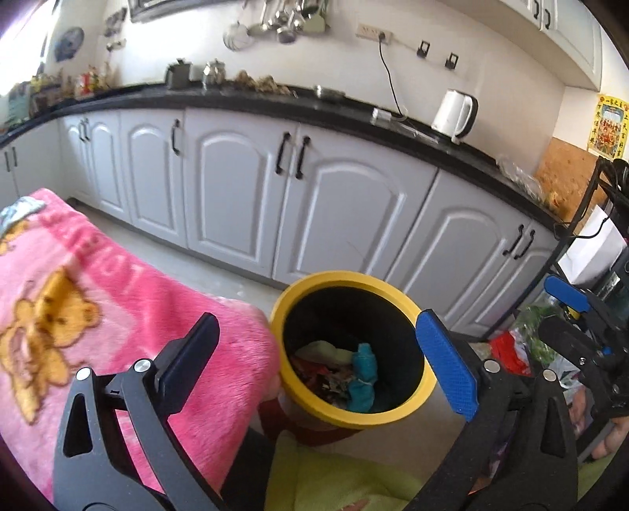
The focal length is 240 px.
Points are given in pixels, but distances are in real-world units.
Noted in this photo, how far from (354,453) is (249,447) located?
51.7 centimetres

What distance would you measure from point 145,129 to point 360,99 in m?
0.927

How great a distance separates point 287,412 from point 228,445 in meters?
0.318

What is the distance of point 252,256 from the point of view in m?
0.893

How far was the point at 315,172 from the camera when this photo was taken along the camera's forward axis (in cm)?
65.3

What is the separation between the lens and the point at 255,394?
0.651ft

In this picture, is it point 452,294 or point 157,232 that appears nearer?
point 452,294

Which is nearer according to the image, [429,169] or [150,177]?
[429,169]

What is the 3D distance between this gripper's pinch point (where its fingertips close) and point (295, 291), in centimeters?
24.8

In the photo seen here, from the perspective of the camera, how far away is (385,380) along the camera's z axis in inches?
16.86

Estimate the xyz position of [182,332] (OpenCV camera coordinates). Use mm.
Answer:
(-141, 88, 219)

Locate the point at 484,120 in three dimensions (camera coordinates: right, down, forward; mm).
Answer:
(825, -632, 833)

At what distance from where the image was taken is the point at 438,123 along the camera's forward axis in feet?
2.637

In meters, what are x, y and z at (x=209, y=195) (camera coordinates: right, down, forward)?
(-0.366, -0.190, 0.775)

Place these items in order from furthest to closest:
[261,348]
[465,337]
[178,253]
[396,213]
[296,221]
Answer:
[178,253] → [465,337] → [296,221] → [396,213] → [261,348]

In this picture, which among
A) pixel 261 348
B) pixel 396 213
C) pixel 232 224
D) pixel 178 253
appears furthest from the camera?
pixel 178 253

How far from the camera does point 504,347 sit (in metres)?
0.693

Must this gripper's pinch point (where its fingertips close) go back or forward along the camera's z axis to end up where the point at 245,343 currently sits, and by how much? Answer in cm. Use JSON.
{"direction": "forward", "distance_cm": 10.4}

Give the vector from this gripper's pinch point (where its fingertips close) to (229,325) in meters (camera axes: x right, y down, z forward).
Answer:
(-0.093, 0.048, 0.115)

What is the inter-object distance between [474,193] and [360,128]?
0.370 metres

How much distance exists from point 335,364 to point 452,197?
53.5cm

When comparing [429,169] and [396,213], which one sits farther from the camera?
[396,213]

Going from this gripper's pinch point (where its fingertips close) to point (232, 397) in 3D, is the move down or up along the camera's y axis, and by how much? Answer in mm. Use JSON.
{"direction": "down", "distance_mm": 101}

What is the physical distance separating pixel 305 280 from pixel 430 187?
450mm

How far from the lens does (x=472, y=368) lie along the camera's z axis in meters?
0.064

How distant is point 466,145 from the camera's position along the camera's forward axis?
911 mm

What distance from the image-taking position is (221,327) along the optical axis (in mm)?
241
